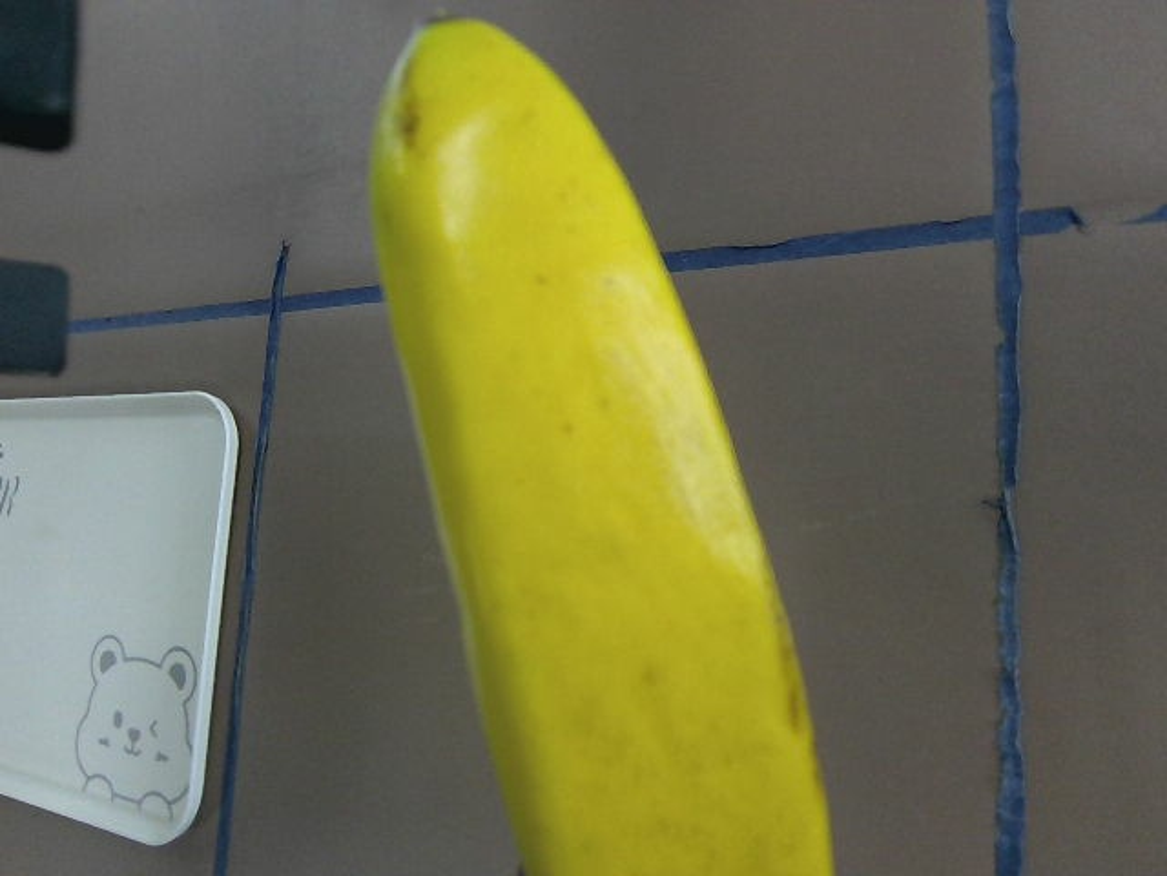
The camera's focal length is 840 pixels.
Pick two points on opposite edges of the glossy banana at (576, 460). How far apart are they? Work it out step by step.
True size ≈ 4.6 cm
Edge pixels: (434, 494), (723, 426)
Apparent size = √((723 − 434)² + (494 − 426)²) = 297 px
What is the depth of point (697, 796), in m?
0.12
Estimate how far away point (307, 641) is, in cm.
47.2
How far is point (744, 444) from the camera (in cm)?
37.3
